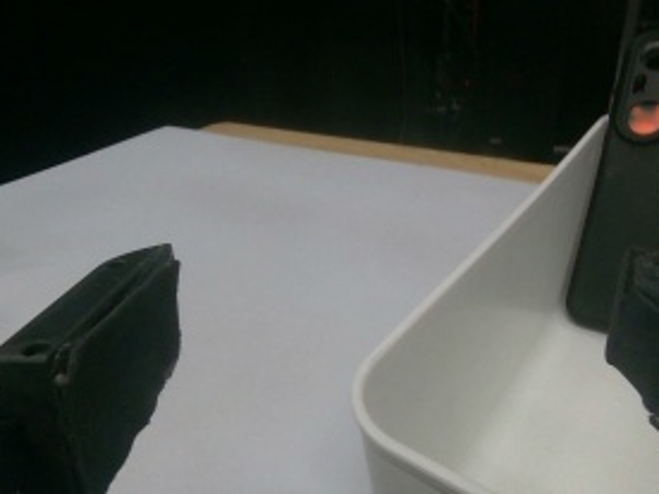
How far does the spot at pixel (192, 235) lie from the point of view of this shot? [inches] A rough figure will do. About 17 inches.
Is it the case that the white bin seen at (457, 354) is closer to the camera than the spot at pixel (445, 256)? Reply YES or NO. YES
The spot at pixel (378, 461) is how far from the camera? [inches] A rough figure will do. 5 inches from the camera.
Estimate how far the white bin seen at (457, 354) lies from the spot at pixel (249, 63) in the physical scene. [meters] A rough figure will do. Straight line: 1.58 meters.
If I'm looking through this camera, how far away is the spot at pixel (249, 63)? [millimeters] Looks like 1610 millimeters.
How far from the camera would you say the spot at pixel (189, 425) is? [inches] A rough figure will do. Looks like 10 inches.
